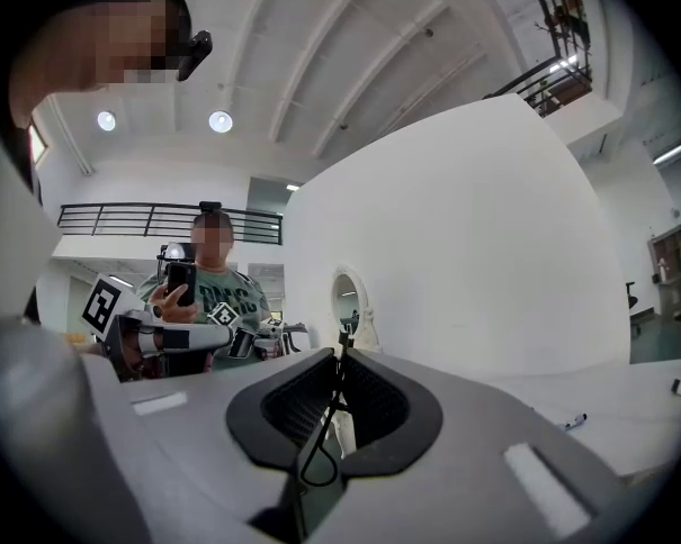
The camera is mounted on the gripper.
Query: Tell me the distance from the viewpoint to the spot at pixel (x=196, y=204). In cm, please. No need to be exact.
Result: 317 cm.
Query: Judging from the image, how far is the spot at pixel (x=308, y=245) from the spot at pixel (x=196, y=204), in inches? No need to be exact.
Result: 131 in.
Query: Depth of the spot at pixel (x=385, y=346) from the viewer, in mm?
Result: 1140 mm.
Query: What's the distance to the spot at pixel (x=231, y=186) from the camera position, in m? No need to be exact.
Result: 3.70 m.
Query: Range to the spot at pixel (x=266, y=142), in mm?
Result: 4301 mm.
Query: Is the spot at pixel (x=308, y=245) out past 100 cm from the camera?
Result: Yes.
